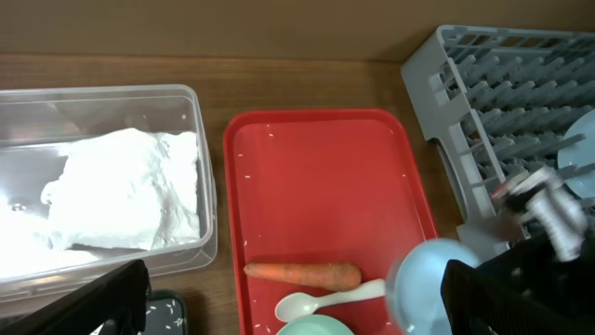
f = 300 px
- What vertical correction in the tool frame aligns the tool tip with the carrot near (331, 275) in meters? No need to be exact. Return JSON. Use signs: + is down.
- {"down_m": 0.21}
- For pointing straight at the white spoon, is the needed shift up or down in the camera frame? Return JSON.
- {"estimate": "down"}
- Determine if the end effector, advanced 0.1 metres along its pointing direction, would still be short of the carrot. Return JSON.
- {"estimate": true}
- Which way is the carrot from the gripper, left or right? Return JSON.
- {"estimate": "right"}
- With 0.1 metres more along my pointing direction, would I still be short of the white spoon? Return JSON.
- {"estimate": true}
